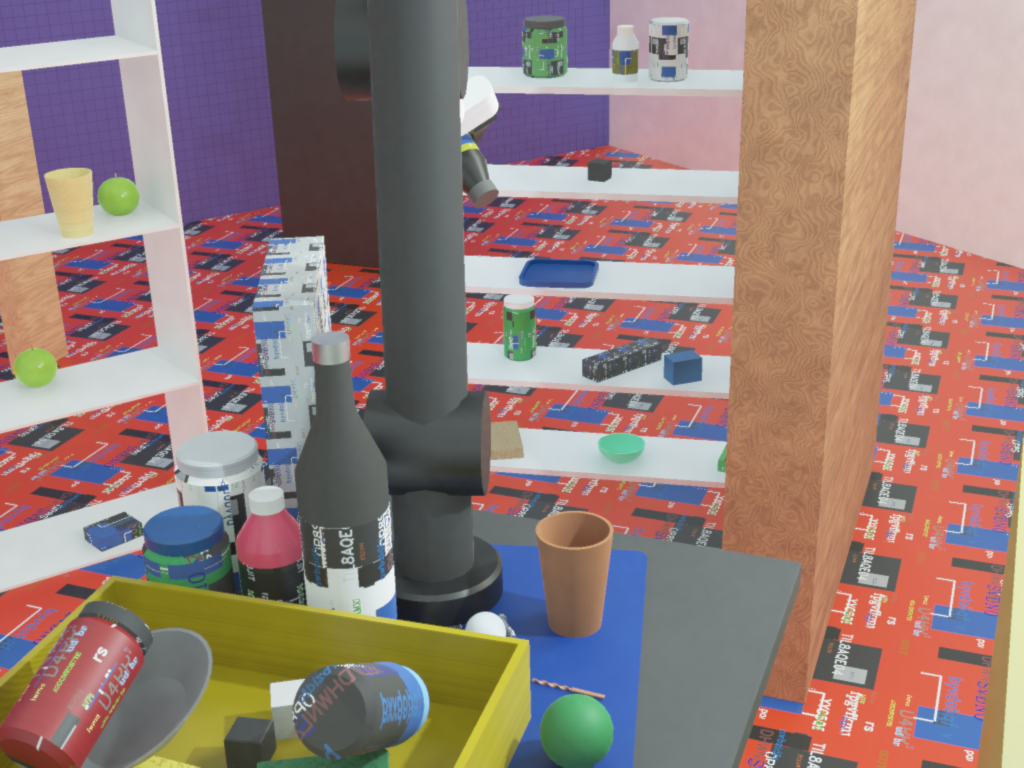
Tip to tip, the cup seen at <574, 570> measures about 11.2 centimeters.
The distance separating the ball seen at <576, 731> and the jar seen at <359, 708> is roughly 17.5 centimeters.
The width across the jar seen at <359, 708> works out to 6.1 centimeters.
